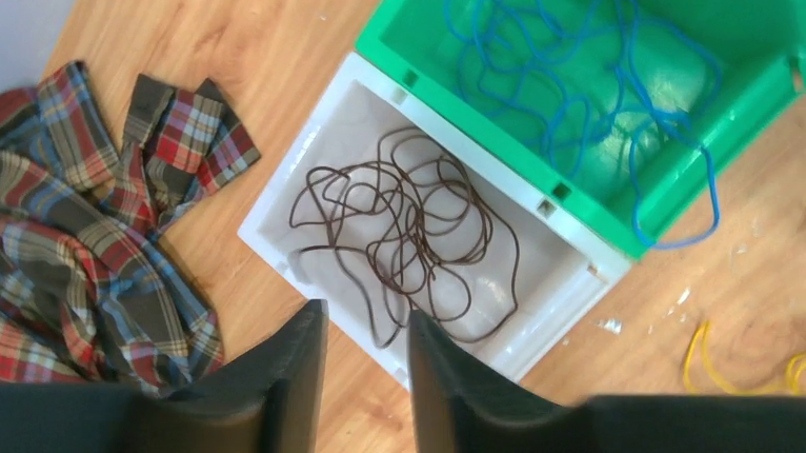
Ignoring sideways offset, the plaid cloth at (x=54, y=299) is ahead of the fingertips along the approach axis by 13 cm.
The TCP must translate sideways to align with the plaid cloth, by 27 cm to the left.
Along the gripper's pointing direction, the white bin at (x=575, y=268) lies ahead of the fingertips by 7 cm.
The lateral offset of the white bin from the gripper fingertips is 11 cm to the right.
